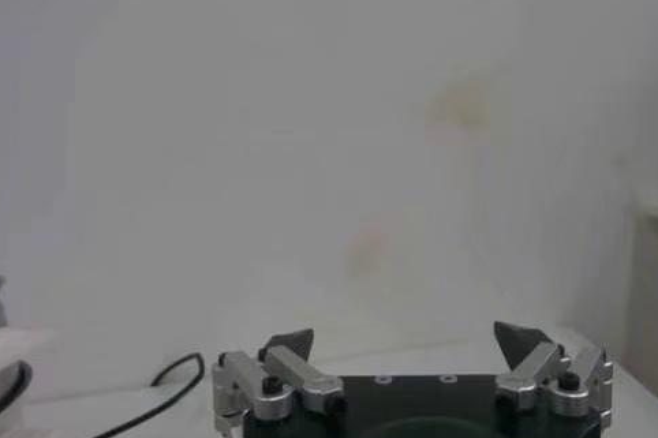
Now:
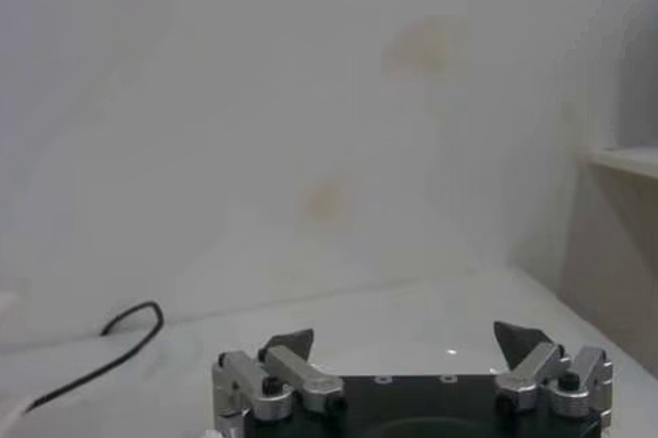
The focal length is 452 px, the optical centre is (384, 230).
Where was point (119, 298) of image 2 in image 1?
[170, 349]
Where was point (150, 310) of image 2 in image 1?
[194, 361]
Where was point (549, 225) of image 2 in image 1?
[606, 283]
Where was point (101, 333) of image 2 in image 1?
[151, 384]
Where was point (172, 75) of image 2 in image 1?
[228, 140]
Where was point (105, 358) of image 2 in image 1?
[149, 406]
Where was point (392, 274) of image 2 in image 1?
[436, 333]
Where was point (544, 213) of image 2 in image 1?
[599, 270]
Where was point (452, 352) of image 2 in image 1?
hidden
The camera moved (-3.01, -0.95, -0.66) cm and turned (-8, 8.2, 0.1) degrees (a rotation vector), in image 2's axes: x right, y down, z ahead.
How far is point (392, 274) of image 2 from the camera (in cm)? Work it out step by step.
Match in image 1: (436, 333)
Lens distortion: small
Corrected for the turn = (436, 333) rotated by (8, -8.2, -0.1) degrees = (371, 268)
Disparity in x = 371 - 392 = -21 px
Pixels from centre = 371 - 384 = -13 px
Depth = (focal length × move right - pixels from centre × move ahead) / disparity = (452 × (-3.01) - (-13) × (-0.66)) / (-21) = (-1360.52 - 8.58) / (-21) = -1369.1 / (-21) = 65.2 cm
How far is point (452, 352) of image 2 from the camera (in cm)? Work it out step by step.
Match in image 1: hidden, so can't triangulate
Estimated depth ≈ 44.0 cm
